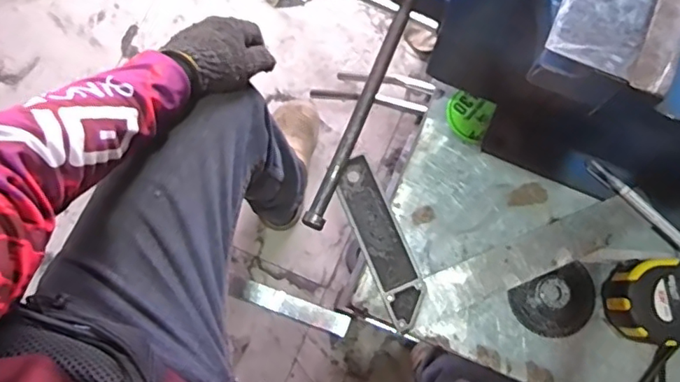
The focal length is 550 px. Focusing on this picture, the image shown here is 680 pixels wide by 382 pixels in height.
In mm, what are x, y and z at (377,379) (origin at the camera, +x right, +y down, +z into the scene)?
(71, 356, 1030)

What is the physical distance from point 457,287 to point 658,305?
0.608 ft

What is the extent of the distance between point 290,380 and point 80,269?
0.586 meters

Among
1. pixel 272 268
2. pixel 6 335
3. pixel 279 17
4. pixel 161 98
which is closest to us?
pixel 6 335

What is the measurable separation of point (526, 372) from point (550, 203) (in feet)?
0.572

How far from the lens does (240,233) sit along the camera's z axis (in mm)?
1100

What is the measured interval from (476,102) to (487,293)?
0.206m

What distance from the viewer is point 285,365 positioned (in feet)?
3.425

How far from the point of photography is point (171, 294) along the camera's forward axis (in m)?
0.562

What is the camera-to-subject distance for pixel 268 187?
0.894 meters

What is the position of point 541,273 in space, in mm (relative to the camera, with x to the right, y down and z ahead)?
(204, 84, 553)

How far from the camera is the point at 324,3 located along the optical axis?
3.922 ft

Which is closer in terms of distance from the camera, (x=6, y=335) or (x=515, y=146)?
(x=6, y=335)

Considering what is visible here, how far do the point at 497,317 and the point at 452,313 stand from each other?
1.81 inches

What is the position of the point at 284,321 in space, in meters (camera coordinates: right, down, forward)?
(-0.108, 0.254, 1.062)

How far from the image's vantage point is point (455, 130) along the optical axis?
58.7 cm

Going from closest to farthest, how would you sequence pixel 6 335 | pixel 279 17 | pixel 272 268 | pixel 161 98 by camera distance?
1. pixel 6 335
2. pixel 161 98
3. pixel 272 268
4. pixel 279 17

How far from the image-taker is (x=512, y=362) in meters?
0.544

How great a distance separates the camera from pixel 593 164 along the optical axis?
0.571m

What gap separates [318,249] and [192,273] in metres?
0.513

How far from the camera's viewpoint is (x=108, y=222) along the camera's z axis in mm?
562

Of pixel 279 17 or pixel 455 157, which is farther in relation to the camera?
pixel 279 17

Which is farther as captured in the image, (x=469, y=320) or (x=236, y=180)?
(x=236, y=180)
